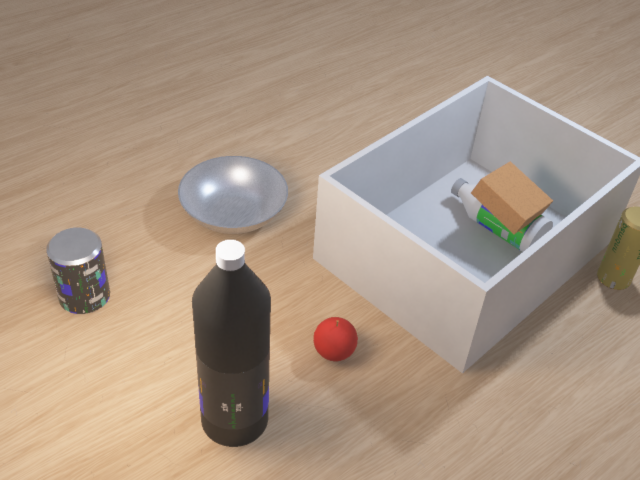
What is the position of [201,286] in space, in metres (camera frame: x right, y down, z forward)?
(-0.130, 0.051, 0.902)

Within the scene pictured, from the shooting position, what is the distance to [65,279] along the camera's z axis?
1.136 m

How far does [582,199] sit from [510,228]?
0.180 m

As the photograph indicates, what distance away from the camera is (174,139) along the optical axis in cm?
149.5

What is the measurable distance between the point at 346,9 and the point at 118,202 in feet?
2.585

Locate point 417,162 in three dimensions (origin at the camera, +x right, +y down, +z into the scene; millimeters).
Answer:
(160, -127, 1356)

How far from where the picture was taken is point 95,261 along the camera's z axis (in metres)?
1.135

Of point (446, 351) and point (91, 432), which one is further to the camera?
point (446, 351)

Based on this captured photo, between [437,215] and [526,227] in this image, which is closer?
[526,227]

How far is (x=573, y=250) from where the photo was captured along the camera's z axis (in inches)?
48.26

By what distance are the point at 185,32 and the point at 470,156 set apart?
0.685 meters

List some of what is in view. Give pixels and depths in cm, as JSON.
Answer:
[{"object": "can", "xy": [78, 270], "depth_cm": 112.5}, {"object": "bowl", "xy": [233, 194], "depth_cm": 138.9}]

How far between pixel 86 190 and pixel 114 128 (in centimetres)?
17.5

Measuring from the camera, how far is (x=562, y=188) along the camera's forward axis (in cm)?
137.6

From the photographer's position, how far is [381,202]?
1.340 m

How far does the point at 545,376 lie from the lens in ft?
3.801

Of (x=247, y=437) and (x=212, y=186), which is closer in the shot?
(x=247, y=437)

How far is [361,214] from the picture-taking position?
1.150 meters
